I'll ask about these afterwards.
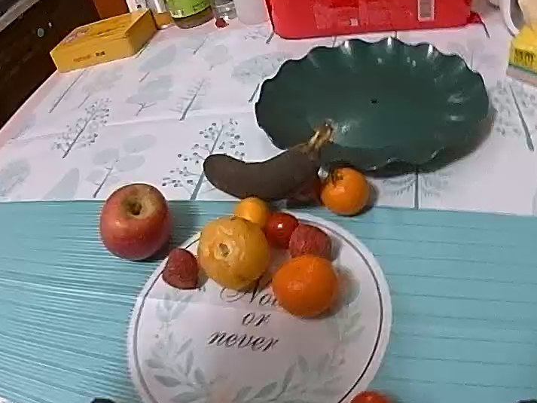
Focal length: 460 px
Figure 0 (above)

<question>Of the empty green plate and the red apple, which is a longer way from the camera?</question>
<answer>The empty green plate</answer>
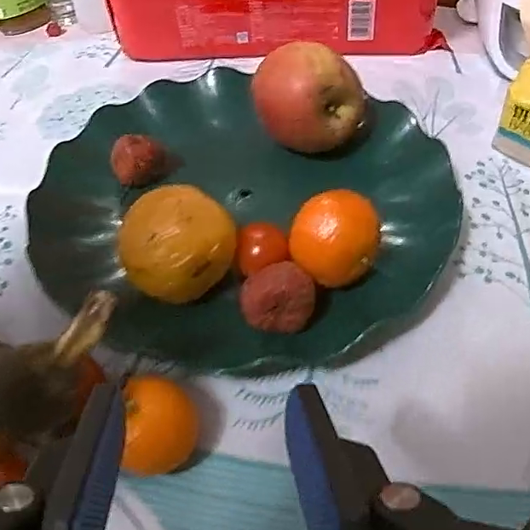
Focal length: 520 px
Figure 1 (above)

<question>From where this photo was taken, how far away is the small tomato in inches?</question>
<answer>Approximately 9.6 inches</answer>
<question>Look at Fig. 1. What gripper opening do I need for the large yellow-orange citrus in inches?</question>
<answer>Approximately 2.1 inches</answer>
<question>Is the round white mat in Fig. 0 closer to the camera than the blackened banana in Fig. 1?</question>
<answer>Nope</answer>
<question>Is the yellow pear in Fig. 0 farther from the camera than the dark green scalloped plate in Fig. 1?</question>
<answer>Yep</answer>
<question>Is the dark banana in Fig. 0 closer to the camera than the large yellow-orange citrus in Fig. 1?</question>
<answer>Nope</answer>
